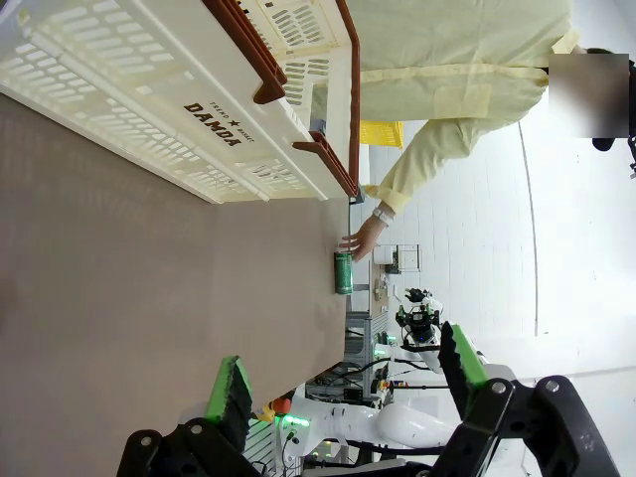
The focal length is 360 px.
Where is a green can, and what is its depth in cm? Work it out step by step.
Location: (343, 267)
Opposite edges: (342, 252), (344, 294)
Span in pixels = sqrt((344 - 342)^2 + (294 - 252)^2) = 42 px
Real span: about 13.0 cm
Depth = focal length * real span / span in pixels = 360 * 13.0 / 42 = 111.4 cm
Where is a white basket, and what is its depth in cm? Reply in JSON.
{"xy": [149, 79], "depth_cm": 20.0}
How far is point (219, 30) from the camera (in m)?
0.159
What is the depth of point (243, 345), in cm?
56.4
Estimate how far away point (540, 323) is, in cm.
361.3
